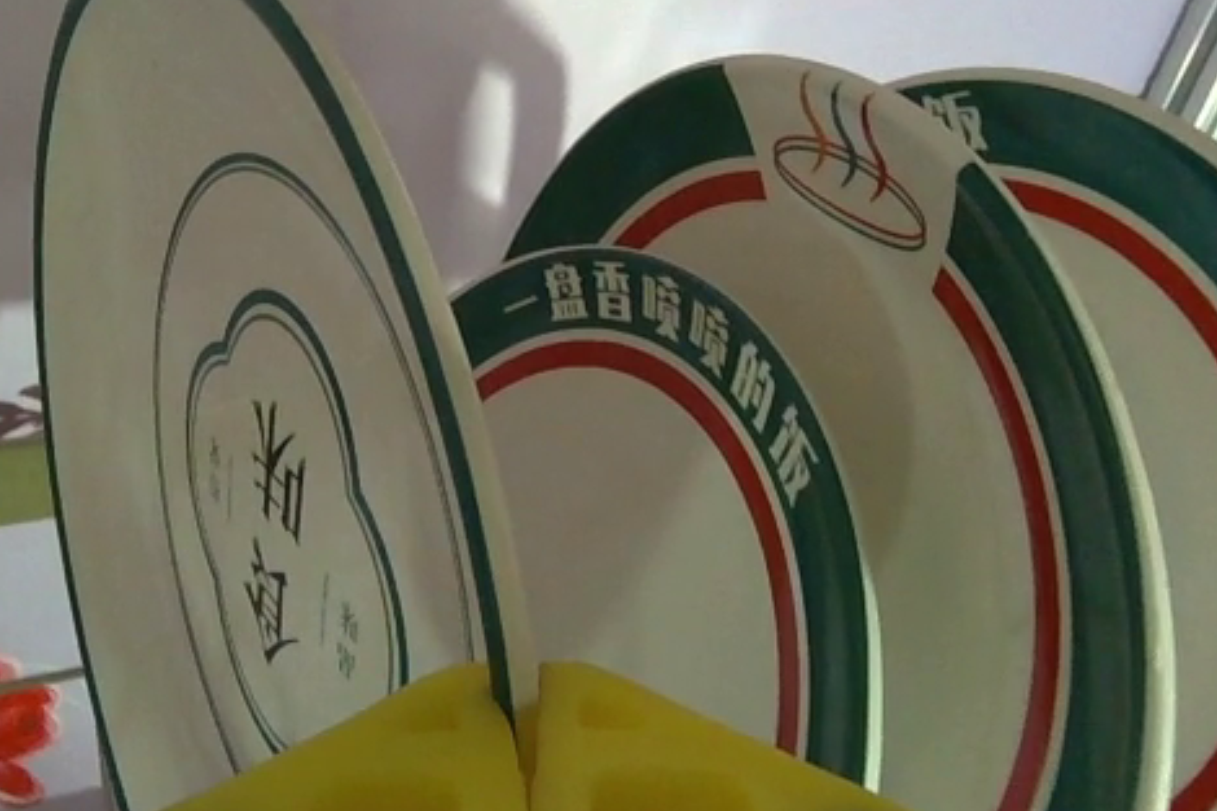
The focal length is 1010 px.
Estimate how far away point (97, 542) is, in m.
0.205
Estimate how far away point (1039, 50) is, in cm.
48.1
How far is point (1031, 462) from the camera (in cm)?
14.2
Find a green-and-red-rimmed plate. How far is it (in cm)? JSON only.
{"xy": [785, 177], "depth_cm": 19.4}
